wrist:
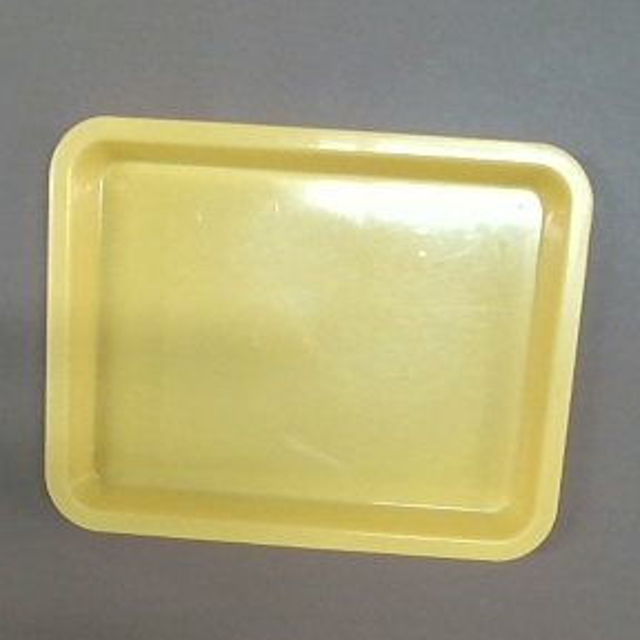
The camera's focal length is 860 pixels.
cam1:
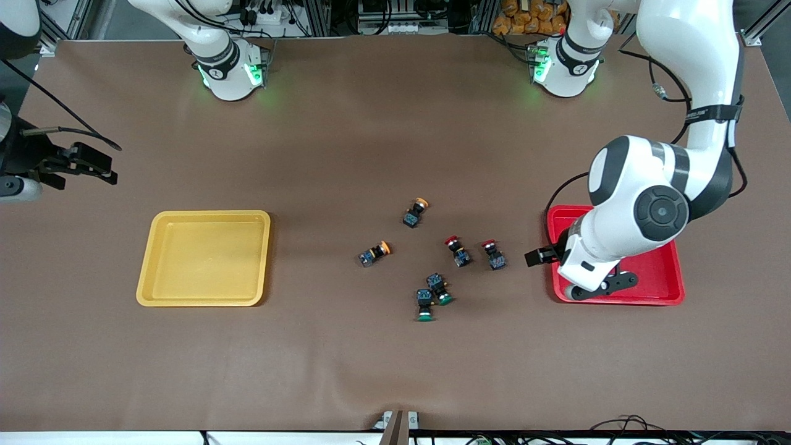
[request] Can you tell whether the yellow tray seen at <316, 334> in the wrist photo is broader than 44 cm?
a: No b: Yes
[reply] a
